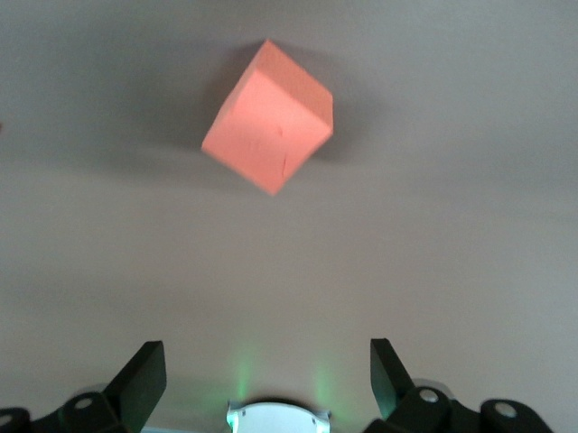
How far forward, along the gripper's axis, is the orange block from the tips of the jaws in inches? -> 2.5
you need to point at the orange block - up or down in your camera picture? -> up
